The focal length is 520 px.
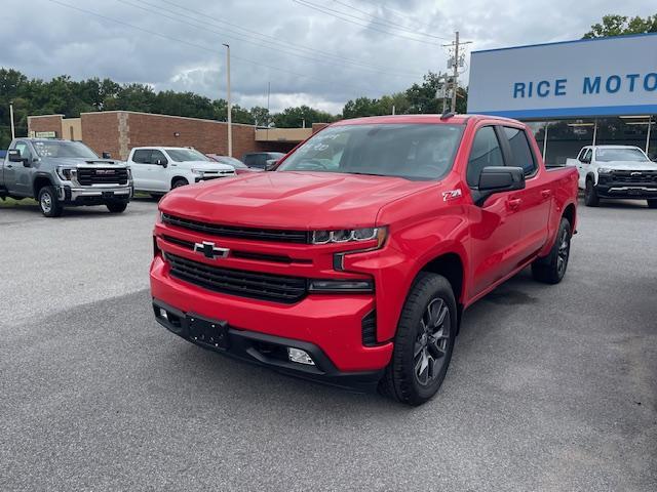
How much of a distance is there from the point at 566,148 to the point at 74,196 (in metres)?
20.9

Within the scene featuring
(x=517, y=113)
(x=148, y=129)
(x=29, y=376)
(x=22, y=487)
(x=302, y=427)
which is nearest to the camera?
(x=22, y=487)

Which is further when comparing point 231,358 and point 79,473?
point 231,358

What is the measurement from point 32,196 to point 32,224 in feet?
6.64

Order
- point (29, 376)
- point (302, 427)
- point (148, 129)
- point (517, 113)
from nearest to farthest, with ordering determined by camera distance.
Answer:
point (302, 427) < point (29, 376) < point (517, 113) < point (148, 129)

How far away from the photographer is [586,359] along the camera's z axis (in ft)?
13.3

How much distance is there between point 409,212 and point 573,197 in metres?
4.26

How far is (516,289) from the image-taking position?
607 cm

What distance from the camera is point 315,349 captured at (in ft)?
8.84

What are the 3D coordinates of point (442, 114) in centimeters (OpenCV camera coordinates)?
(97, -112, 440)

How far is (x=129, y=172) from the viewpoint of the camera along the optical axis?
43.2 ft

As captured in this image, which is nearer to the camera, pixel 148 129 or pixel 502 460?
pixel 502 460

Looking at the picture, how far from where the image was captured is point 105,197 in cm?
1256

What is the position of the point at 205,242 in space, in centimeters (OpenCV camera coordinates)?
(-72, -2, 306)

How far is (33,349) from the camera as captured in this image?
163 inches

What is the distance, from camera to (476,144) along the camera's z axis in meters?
4.12

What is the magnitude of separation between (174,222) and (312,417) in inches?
59.6

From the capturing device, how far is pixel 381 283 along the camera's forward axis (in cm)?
274

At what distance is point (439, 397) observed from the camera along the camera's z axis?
342 cm

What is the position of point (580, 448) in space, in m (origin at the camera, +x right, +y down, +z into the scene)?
(1.38, 1.11, 2.84)

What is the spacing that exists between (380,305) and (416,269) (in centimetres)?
35

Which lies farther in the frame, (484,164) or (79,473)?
(484,164)

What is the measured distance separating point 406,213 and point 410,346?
0.76 m
